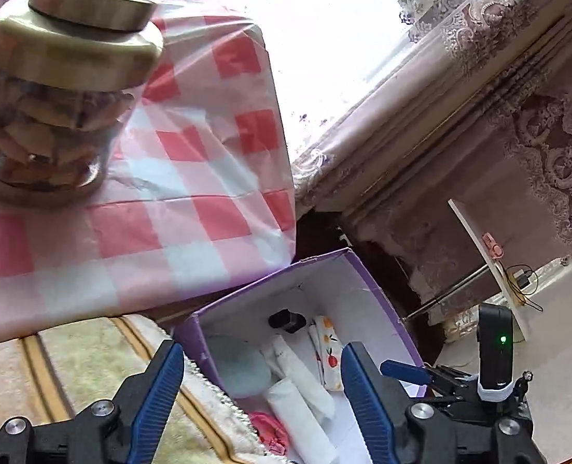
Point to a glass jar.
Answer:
(59, 101)

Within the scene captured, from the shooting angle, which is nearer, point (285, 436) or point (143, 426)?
point (143, 426)

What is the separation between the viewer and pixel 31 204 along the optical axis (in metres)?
0.190

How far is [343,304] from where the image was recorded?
487mm

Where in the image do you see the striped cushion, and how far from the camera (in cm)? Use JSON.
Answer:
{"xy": [7, 396], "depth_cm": 8.5}

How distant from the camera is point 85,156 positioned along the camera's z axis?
0.205 meters

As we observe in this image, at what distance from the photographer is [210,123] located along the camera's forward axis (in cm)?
38.6

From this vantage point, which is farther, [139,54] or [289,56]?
[289,56]

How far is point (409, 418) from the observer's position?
0.070 m

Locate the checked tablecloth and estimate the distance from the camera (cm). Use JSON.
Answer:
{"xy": [189, 194], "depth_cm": 31.9}

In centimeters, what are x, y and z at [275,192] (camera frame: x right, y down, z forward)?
(-1.3, -5.2, 41.7)

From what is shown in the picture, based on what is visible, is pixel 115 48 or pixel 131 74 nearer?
pixel 115 48

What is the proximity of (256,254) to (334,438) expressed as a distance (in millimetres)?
283

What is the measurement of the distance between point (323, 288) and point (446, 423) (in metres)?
0.436

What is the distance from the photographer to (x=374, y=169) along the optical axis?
5.046 ft

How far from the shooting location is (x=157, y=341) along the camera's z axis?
0.627 feet

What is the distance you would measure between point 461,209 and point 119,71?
142.7cm

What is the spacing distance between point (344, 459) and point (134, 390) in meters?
0.402

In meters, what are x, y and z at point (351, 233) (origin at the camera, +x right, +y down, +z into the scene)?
(0.398, 0.005, 1.911)

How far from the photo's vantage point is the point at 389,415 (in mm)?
73

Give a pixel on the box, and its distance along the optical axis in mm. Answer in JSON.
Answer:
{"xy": [380, 298], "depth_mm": 456}
